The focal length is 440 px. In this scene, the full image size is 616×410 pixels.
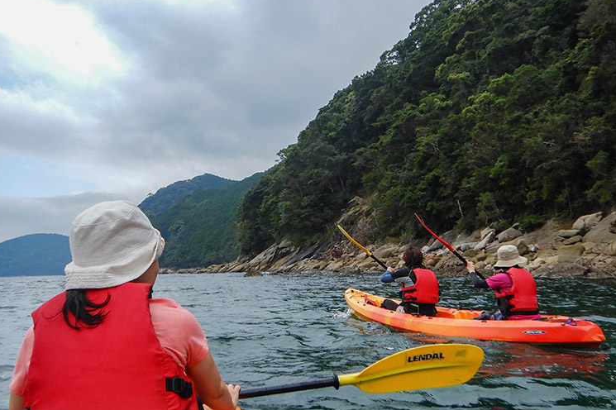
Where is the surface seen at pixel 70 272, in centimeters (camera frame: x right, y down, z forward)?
(-94, 27, 172)

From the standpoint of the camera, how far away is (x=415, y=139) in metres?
36.6

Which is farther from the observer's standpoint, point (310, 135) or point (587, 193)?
point (310, 135)

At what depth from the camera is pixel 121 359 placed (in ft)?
5.03

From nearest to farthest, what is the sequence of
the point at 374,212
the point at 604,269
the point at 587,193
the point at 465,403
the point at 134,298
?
the point at 134,298 → the point at 465,403 → the point at 604,269 → the point at 587,193 → the point at 374,212

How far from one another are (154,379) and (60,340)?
0.36 m

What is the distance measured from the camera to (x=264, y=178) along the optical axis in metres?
63.9

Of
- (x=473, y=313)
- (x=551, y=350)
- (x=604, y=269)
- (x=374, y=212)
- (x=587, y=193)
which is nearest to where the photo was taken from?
(x=551, y=350)

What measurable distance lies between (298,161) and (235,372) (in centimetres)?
4487

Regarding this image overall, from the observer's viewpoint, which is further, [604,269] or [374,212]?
[374,212]

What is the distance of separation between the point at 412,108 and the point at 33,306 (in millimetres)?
30285

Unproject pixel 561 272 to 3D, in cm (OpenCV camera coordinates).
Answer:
(861, 228, 1538)

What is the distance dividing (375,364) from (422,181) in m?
29.4

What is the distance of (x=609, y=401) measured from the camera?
353cm

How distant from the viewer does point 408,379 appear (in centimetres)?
342

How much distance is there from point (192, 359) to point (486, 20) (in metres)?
43.6

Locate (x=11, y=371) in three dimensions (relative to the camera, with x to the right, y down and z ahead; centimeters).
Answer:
(-401, 225, 590)

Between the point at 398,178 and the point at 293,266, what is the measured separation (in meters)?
14.4

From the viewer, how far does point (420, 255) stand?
7.47m

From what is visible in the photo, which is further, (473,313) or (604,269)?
(604,269)

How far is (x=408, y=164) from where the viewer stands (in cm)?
3354

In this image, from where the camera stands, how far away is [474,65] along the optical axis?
3579 centimetres

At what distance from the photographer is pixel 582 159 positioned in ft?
69.6
